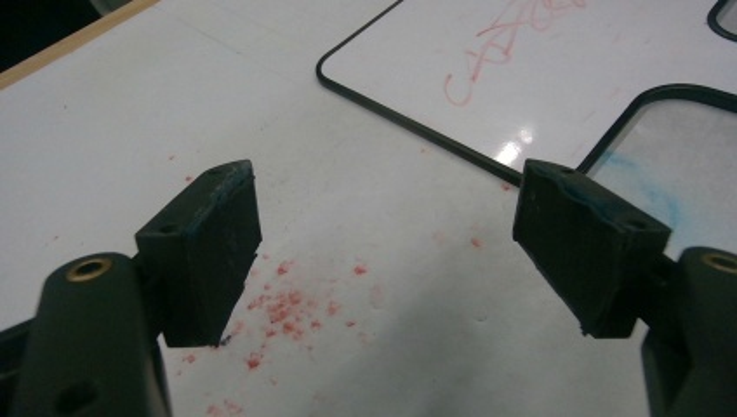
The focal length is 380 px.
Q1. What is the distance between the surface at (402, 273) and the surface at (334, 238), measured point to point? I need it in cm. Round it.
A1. roughly 3 cm

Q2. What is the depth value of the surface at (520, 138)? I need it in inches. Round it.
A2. roughly 7 in

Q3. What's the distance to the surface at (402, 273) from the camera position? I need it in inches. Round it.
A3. roughly 6 in

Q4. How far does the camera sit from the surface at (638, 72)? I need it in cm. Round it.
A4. roughly 17 cm

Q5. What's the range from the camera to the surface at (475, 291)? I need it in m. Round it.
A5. roughly 0.13 m

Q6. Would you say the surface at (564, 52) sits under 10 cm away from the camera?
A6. no

